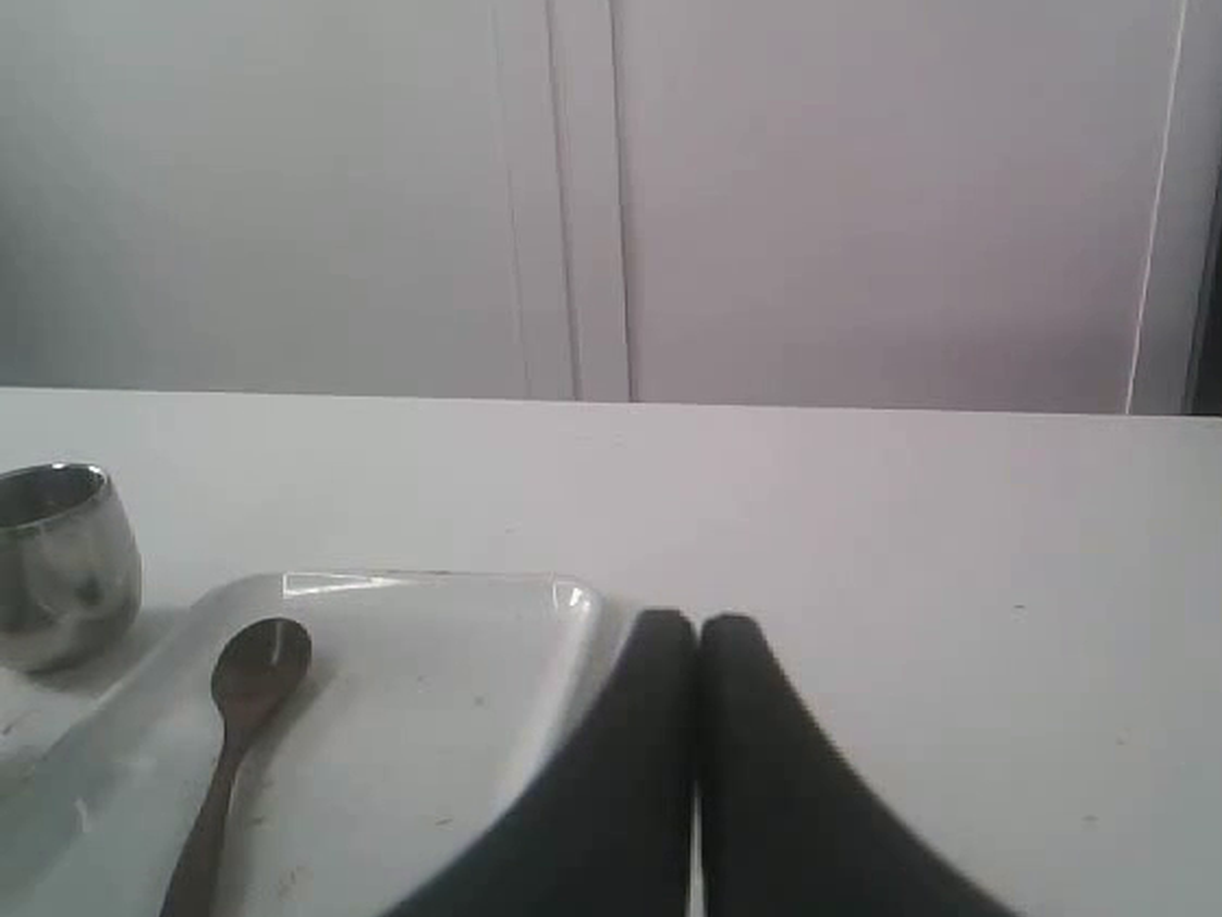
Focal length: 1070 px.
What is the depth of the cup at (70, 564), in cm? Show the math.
Physical size ≈ 9.4 cm
Endpoints: (70, 465), (70, 663)
Size in the image = 663 - 465 = 198 px
Depth = focal length * physical size / size in the image = 1070 * 9.4 / 198 = 50.8 cm
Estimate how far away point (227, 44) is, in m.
1.045
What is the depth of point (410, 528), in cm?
62.2
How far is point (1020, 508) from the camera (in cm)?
61.4
